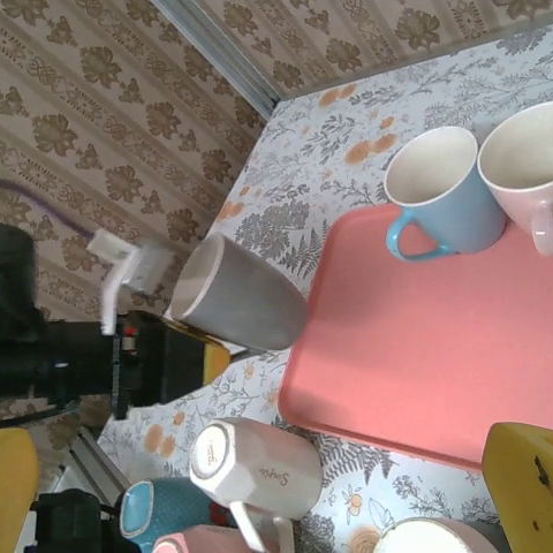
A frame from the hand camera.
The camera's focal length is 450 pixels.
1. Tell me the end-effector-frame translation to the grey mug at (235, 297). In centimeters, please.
1.4 cm to the left / 9.4 cm down / 24.5 cm forward
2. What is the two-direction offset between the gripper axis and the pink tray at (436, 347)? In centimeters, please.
16.6 cm to the right / 16.0 cm down
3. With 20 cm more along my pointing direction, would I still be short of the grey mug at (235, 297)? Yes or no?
Yes
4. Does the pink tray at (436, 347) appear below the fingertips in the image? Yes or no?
No
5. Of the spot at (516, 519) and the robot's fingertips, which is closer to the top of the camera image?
The robot's fingertips
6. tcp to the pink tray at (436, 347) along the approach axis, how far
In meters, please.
0.272 m
